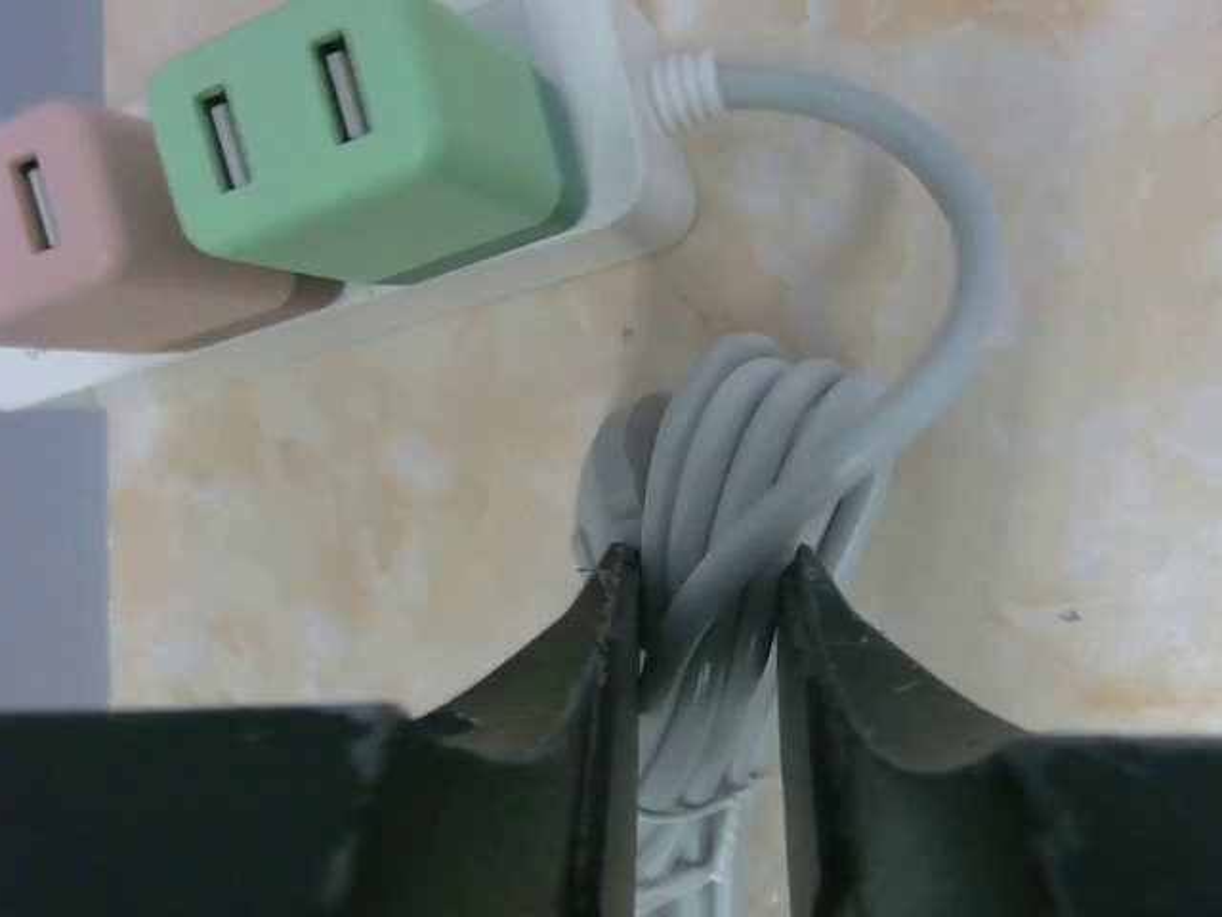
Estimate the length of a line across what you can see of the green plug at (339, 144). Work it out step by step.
Actual size ≈ 5.6 cm
Edge pixels: (170, 190), (553, 87)
Size in the image = √((553 - 170)² + (190 - 87)²) = 397 px
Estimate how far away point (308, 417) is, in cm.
19.4
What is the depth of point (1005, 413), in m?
0.157
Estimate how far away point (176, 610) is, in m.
0.211
